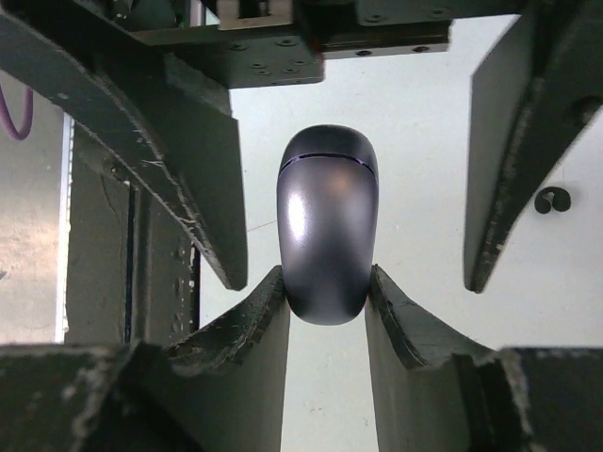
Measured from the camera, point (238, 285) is 16.2 cm away.
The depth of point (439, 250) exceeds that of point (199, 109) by 19.6 cm.
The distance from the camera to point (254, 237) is 35.7 cm.
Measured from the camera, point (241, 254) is 16.3 cm away.
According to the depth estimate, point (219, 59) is 12.9 cm from the camera.
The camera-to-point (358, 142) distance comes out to 10.5 cm.
